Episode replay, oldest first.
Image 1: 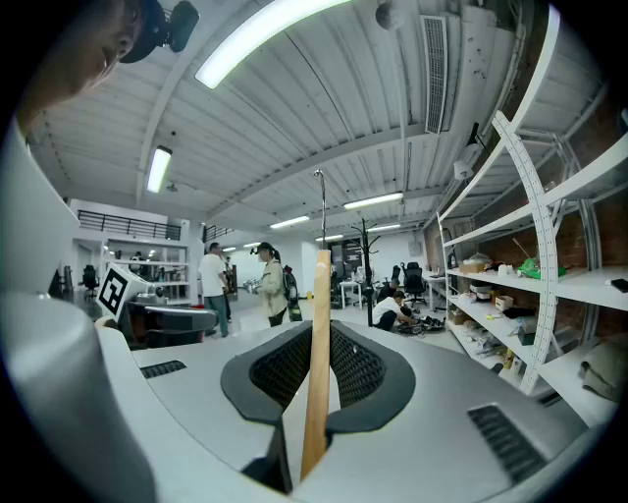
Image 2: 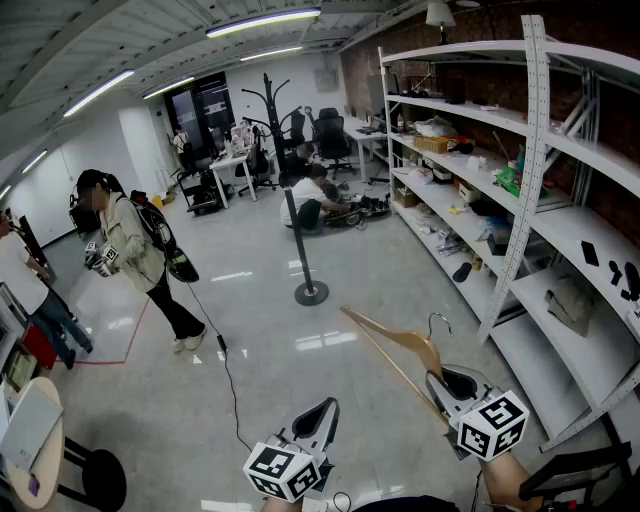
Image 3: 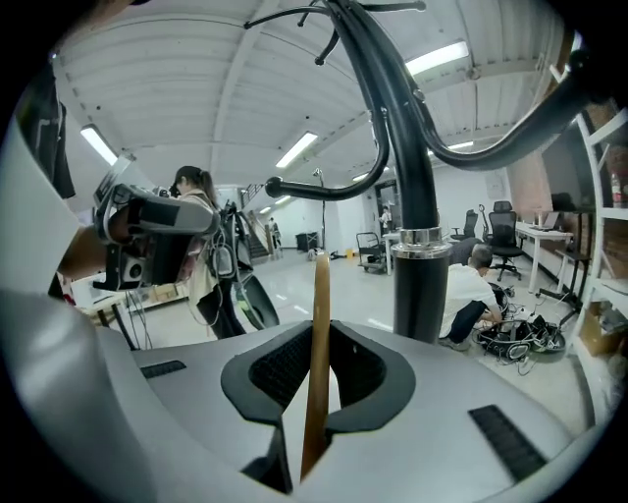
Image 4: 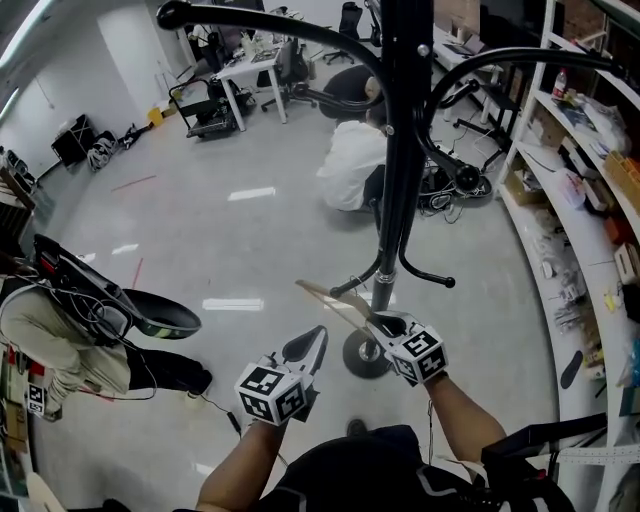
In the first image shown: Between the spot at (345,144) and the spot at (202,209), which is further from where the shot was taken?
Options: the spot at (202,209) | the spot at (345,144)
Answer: the spot at (202,209)
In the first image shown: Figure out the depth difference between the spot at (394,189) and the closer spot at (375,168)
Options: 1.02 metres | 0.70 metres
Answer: 0.70 metres
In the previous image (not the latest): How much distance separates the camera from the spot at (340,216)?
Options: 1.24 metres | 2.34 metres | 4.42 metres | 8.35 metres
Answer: 4.42 metres
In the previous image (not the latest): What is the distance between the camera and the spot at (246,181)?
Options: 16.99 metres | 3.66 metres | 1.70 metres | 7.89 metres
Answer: 3.66 metres
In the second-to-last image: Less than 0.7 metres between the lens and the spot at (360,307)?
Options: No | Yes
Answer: No
